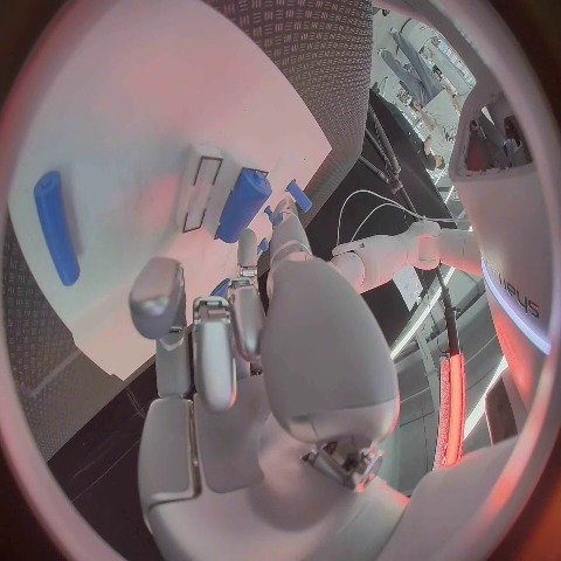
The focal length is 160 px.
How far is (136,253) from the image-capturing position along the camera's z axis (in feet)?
0.305

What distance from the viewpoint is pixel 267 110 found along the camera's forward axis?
99 mm

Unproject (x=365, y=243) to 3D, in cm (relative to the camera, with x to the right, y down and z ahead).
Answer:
(22.1, -7.2, 34.7)

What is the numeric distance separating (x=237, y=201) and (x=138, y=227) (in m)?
0.078

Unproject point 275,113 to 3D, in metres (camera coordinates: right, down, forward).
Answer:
(0.000, -0.115, 0.108)

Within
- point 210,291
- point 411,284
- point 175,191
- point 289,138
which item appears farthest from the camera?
point 411,284

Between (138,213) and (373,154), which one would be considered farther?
(373,154)

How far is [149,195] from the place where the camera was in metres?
0.076

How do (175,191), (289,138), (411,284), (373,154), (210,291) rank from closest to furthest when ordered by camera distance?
(175,191), (289,138), (210,291), (373,154), (411,284)

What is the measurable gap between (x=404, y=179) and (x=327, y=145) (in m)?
1.285

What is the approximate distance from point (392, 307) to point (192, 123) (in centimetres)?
129.3

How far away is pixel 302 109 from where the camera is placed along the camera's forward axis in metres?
0.125

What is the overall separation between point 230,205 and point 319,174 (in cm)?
28.4

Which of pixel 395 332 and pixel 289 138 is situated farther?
pixel 395 332

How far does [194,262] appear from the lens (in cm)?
17.8

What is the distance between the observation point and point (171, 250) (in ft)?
0.422

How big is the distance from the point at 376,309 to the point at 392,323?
0.173 m

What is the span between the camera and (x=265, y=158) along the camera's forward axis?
0.146m

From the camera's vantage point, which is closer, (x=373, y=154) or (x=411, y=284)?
(x=373, y=154)

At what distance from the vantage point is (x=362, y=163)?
0.571 m

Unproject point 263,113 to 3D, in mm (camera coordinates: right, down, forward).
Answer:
(-9, -107, 100)

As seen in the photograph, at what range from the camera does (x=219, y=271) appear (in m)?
0.266

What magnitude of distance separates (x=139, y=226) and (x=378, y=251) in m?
0.436
